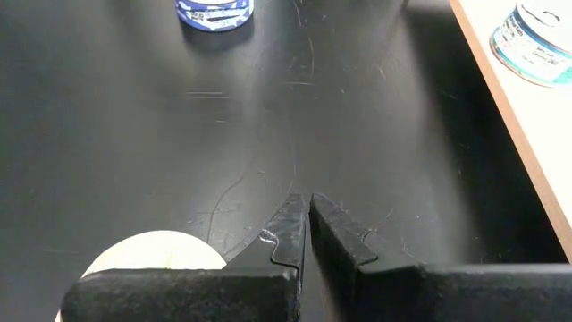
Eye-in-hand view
[request] is the spot at pixel (41, 81) closer than 150 mm to the camera
Return a boolean.
[reply] false
[request] The spot at pixel (84, 246) is how far from the camera?
[reply] 190 mm
[request] Is it the spot at pixel (407, 221) or the spot at pixel (350, 300) that's farther from the camera?
[reply] the spot at pixel (407, 221)
[request] Need the closer of the spot at pixel (221, 228) and the spot at pixel (121, 69) to the camera.
[reply] the spot at pixel (221, 228)
[request] How far off is the spot at pixel (283, 27) from whoever took this picture?
[reply] 315 mm
[request] distance from the spot at pixel (41, 81) to the spot at pixel (407, 221)?
[reply] 327 mm
